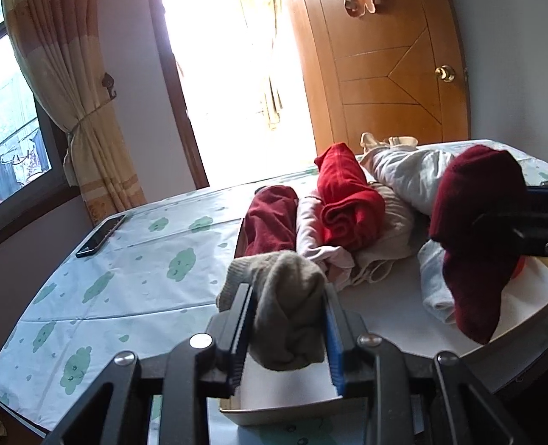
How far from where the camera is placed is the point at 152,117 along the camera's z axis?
1071 millimetres

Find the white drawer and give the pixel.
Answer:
(523,310)

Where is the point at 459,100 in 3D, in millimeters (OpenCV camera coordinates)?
(697, -475, 721)

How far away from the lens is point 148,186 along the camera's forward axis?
1167mm

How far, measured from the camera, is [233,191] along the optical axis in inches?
22.26

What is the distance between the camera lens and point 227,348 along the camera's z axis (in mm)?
71

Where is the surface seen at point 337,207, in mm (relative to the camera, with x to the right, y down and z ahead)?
(56, -13, 224)

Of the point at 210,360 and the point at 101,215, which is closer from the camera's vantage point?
the point at 210,360

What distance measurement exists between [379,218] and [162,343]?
0.792 feet

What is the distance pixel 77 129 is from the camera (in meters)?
0.79

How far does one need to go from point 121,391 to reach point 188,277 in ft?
0.90

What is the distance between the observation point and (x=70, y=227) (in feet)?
2.92

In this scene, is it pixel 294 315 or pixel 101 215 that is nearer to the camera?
pixel 294 315

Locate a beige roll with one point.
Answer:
[283, 305]

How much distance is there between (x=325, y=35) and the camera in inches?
43.44

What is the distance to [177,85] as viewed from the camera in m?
1.07

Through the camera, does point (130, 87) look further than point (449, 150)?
Yes

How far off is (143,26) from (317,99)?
1071 mm

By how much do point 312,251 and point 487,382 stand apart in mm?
177
